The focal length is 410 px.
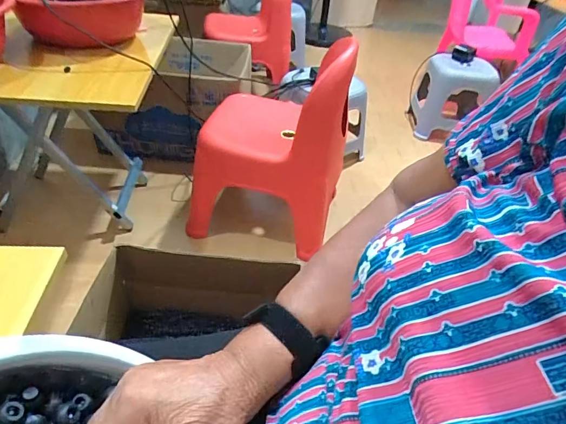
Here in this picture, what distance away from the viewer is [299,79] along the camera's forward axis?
1402 millimetres

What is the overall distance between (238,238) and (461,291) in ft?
3.591

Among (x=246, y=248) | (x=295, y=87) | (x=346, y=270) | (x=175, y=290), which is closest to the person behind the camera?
(x=346, y=270)

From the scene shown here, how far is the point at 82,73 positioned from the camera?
828 millimetres

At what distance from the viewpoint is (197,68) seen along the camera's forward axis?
4.487 feet

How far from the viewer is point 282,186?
1.117 meters

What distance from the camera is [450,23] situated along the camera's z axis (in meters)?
2.058

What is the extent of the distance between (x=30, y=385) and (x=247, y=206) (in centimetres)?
89.6

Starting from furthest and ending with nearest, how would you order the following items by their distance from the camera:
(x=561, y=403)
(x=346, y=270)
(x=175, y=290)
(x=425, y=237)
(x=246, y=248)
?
(x=246, y=248)
(x=175, y=290)
(x=346, y=270)
(x=425, y=237)
(x=561, y=403)

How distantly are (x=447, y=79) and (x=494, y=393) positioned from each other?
1802 mm

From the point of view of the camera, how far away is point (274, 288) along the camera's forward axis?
830 mm

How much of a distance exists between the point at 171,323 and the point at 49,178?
72.7 cm

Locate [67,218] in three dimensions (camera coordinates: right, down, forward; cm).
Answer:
(-69.2, 2.0, 131.4)

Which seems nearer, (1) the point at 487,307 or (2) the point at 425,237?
(1) the point at 487,307

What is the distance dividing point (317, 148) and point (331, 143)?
43mm

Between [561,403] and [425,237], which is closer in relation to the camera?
[561,403]

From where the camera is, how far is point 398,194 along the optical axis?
34.5 cm

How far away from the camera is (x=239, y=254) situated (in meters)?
1.238

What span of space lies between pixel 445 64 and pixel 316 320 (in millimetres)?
1727

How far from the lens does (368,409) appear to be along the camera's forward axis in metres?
0.194

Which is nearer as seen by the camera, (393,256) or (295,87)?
(393,256)

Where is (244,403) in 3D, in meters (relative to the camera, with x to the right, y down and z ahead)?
(-0.026, 0.131, 0.279)

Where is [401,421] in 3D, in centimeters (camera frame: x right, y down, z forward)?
(5.3, 9.3, 18.2)
